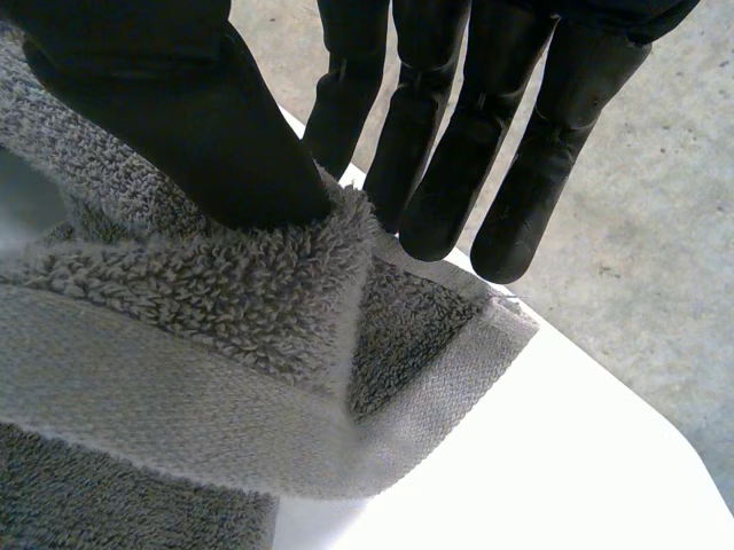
1. Less than 20 cm from the camera: is that where pixel (x=712, y=64) is? Return a boolean.
False
2. For pixel (x=270, y=72) and pixel (x=704, y=406), which is farther from the camera?
Pixel (x=270, y=72)
3. What is the depth value of pixel (x=712, y=334)? Roughly is fine.
58 cm
4. For this image, determine the depth of pixel (x=616, y=367). Roughly is fine.
63 cm
5. Give me the depth of pixel (x=552, y=308). Roughly is fine.
65 cm
